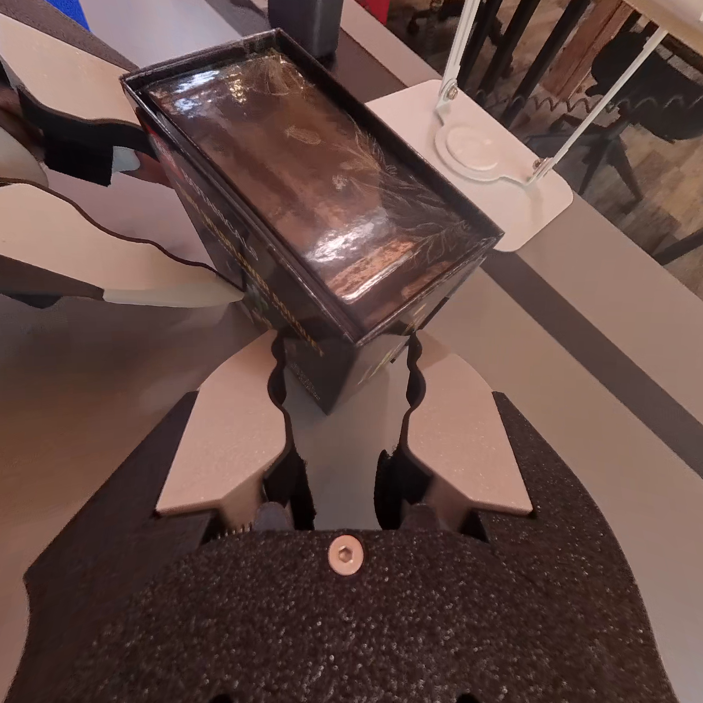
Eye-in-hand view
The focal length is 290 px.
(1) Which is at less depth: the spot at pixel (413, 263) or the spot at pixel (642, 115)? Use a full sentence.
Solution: Between the spot at pixel (413, 263) and the spot at pixel (642, 115), the one more in the foreground is the spot at pixel (413, 263).
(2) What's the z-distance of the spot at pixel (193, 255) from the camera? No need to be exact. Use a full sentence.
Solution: The spot at pixel (193, 255) appears at a camera distance of 22cm.
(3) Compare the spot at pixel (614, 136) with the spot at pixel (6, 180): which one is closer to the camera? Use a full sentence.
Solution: Of the spot at pixel (614, 136) and the spot at pixel (6, 180), the camera is closer to the spot at pixel (6, 180).
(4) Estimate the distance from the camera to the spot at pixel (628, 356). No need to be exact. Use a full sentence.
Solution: The camera is separated from the spot at pixel (628, 356) by 27cm.
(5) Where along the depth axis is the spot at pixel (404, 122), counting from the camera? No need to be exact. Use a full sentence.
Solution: Along the camera's viewing axis, the spot at pixel (404, 122) is 32cm out.
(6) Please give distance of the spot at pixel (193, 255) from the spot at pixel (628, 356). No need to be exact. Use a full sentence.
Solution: The spot at pixel (628, 356) lies at a distance from the spot at pixel (193, 255) of about 38cm.
